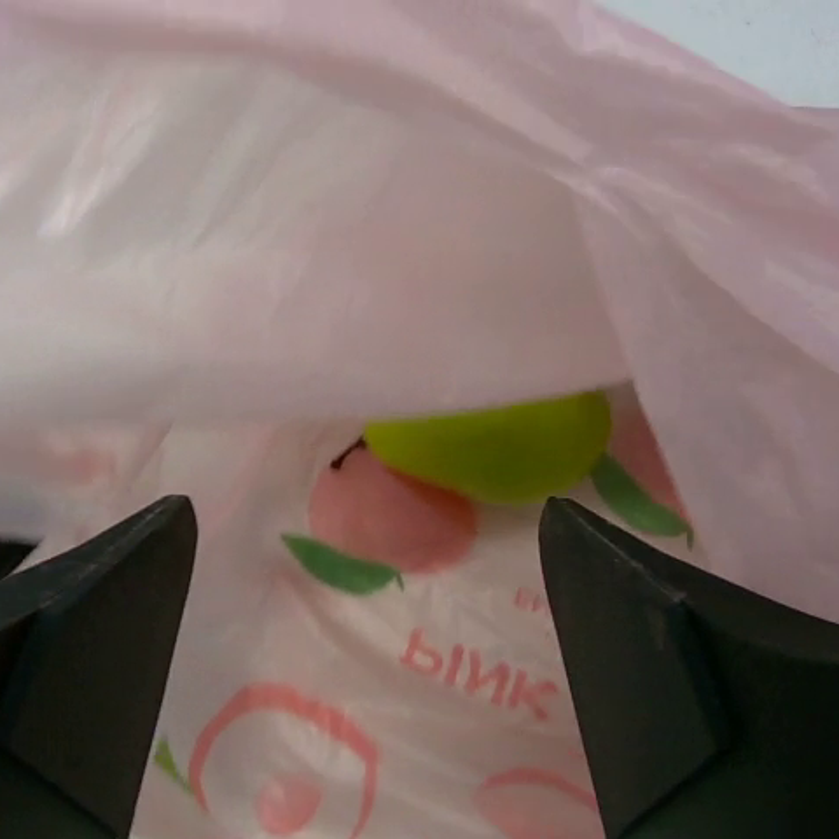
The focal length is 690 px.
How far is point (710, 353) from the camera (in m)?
0.26
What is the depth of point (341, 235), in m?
0.31
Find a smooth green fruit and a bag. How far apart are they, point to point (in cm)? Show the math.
Smooth green fruit: pixel (518, 453), depth ≈ 22.7 cm
Bag: pixel (140, 245), depth ≈ 33.4 cm
Gap across the image ≈ 18.6 cm
Depth gap = 33.4 - 22.7 = 10.7 cm
Straight-line distance = √(gap across the image² + depth gap²) = √(18.6² + 10.7²) = 21.5 cm
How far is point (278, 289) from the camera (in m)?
0.31
